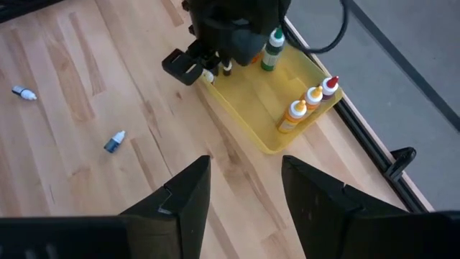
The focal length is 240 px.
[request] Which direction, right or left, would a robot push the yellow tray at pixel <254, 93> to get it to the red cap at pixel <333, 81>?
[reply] Right
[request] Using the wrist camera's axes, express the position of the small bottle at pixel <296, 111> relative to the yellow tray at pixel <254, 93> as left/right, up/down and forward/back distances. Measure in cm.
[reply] Right by 6 cm, down by 5 cm and back by 11 cm
